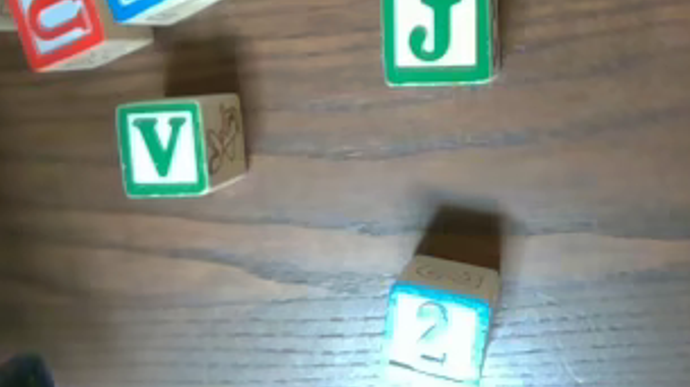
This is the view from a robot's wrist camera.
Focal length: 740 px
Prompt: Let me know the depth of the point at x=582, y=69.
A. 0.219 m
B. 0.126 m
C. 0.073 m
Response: A

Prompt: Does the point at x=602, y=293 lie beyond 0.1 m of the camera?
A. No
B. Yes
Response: B

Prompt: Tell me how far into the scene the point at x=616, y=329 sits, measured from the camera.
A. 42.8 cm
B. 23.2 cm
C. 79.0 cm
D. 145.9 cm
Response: B

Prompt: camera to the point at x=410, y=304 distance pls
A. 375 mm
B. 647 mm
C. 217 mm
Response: C

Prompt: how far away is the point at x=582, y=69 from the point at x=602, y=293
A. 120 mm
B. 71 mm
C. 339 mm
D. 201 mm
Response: B

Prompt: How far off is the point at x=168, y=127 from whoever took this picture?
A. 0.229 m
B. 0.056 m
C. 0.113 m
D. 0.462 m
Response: A

